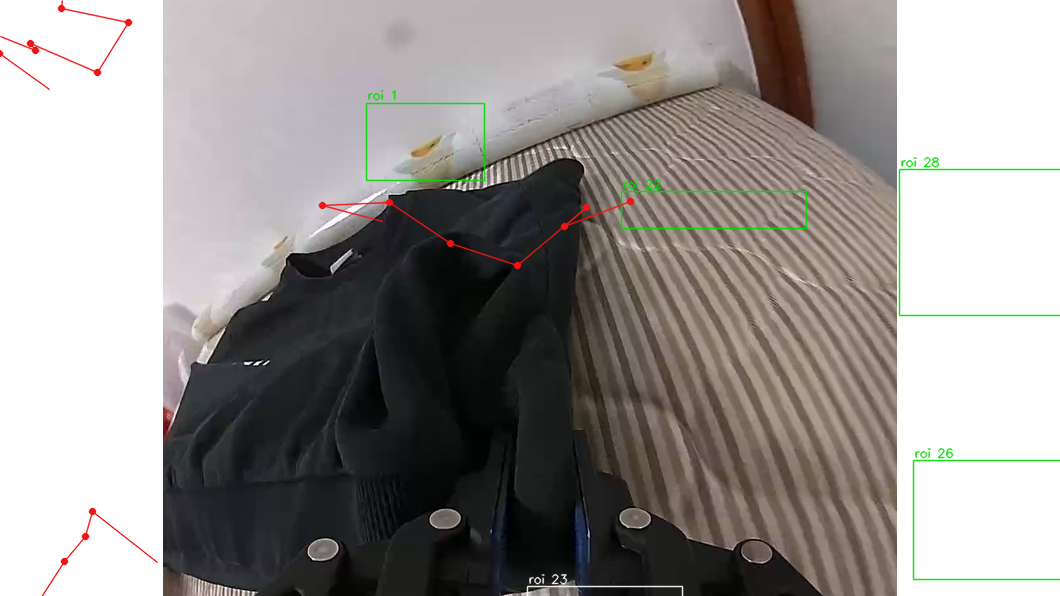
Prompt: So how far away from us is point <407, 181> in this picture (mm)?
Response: 433

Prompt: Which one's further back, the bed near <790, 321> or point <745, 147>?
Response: point <745, 147>

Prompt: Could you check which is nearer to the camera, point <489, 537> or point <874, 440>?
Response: point <489, 537>

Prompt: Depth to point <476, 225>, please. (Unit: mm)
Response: 298

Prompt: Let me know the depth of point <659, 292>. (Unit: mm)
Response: 204

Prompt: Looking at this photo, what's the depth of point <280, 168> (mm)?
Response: 447

